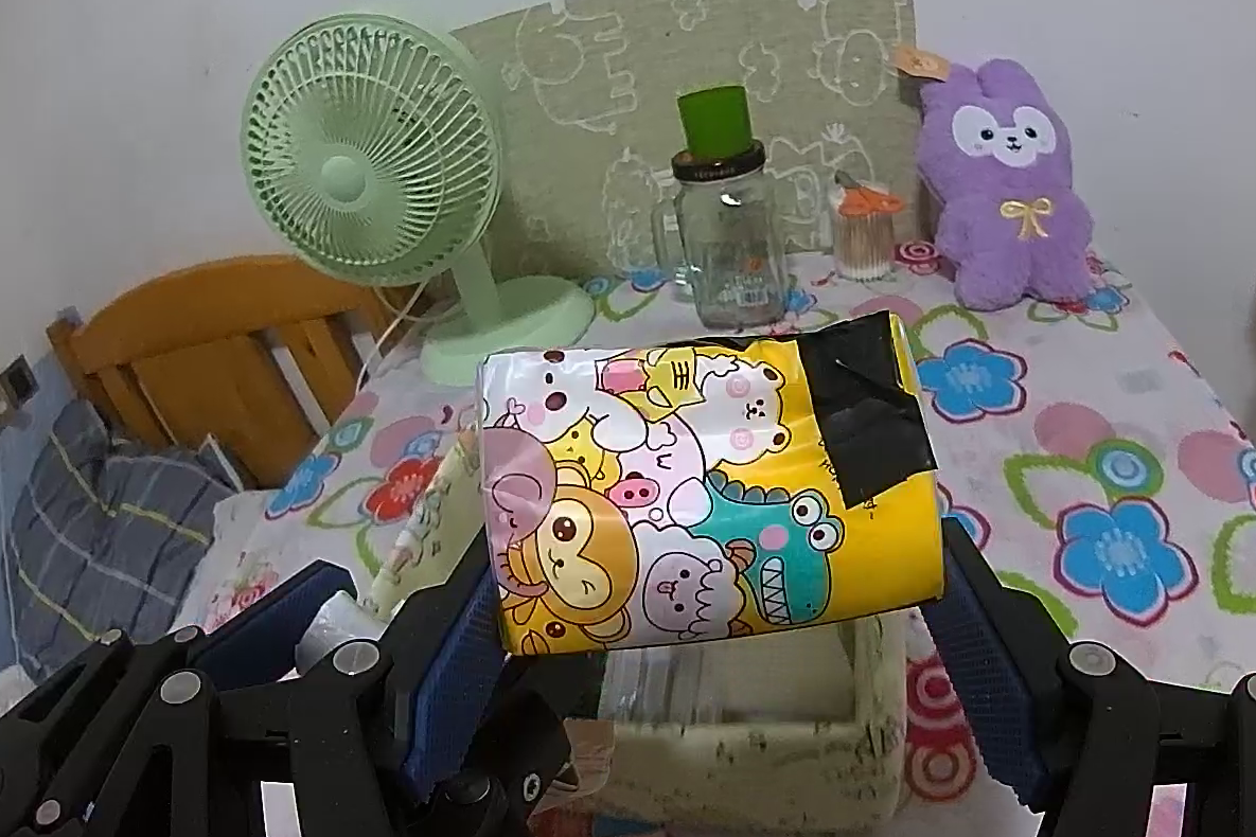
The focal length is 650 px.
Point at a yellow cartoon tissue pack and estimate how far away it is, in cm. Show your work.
Location: (703, 491)
Opposite edges: (693, 342), (725, 638)
Size in the image = √((725 − 693)² + (638 − 342)²) = 298 px
Physical size ≈ 4.8 cm
Depth = focal length × physical size ÷ size in the image = 650 × 4.8 ÷ 298 = 10.5 cm
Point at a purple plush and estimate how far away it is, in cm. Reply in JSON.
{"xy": [1014, 227], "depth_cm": 46.2}
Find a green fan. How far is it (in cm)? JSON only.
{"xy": [367, 127], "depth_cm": 36.7}
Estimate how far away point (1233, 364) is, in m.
0.663
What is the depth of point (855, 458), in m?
0.102
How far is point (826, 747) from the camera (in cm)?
15.1
